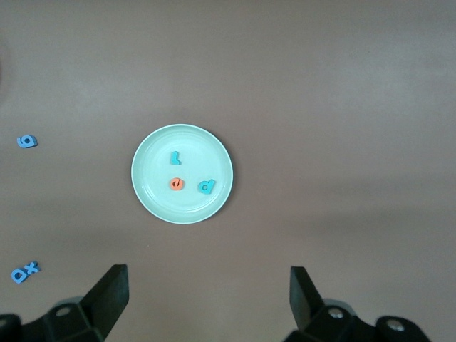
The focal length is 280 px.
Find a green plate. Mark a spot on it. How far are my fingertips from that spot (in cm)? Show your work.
Where the fingertips would meet: at (211, 272), depth ≈ 16.4 cm
Green plate: at (201, 157), depth ≈ 55.2 cm
Forward = object depth - fingertip depth = 55.2 - 16.4 = 38.8 cm
Right of the fingertips ≈ -4.5 cm
Down from the fingertips ≈ -9.0 cm
Straight-line distance = √(forward² + right² + down²) = √(38.8² + (-4.5)² + (-9.0)²) = 40.1 cm
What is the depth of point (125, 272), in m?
0.150
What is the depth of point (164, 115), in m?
0.546
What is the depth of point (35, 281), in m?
0.613
